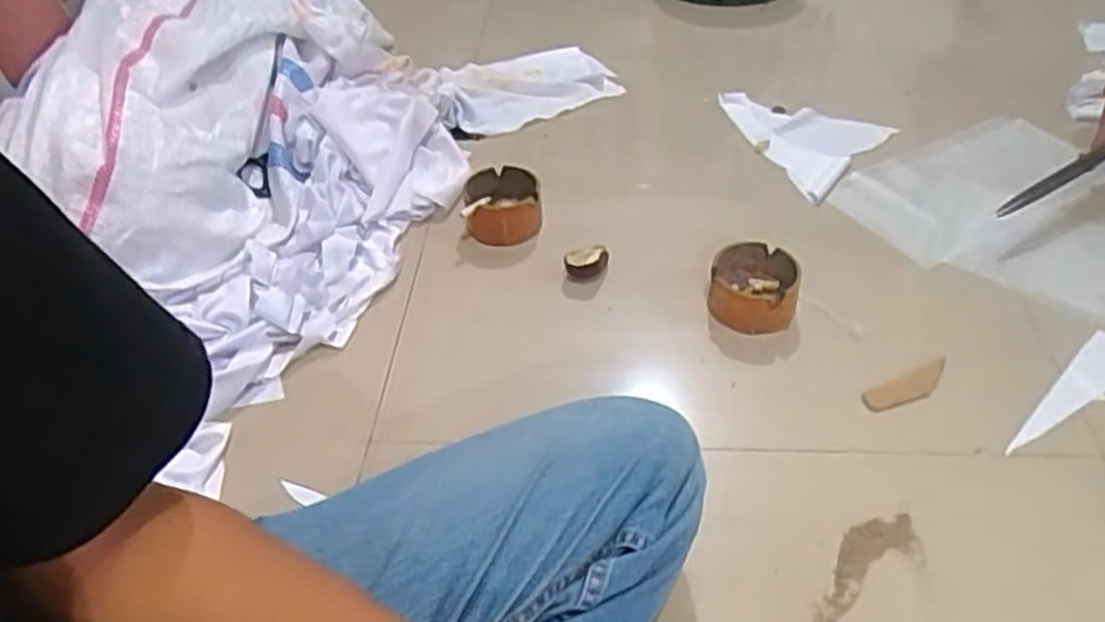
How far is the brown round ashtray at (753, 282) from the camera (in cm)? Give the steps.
Edge pixels: (707, 288), (799, 288)
True span: about 8.8 cm
Span in pixels = 799 - 707 = 92 px
Focal length: about 820 px
Distance = focal length * true span / span in pixels = 820 * 8.8 / 92 = 78.4 cm
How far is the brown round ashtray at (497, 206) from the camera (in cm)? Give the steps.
Edge pixels: (503, 165), (503, 247)
True span: about 8.9 cm
Span in pixels = 247 - 165 = 82 px
Distance = focal length * true span / span in pixels = 820 * 8.9 / 82 = 89.0 cm
